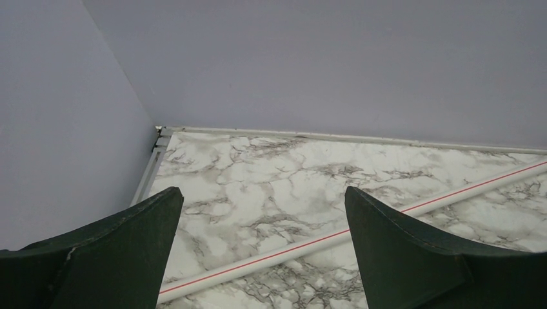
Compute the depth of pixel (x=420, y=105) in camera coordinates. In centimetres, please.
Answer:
54.9 centimetres
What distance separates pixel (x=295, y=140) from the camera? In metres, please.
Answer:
0.639 metres
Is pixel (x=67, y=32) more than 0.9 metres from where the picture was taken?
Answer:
no
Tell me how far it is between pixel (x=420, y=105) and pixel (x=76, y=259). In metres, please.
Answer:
0.600 metres
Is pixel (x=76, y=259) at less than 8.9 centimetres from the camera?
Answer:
yes
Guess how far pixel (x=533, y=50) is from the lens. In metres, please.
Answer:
0.433 metres
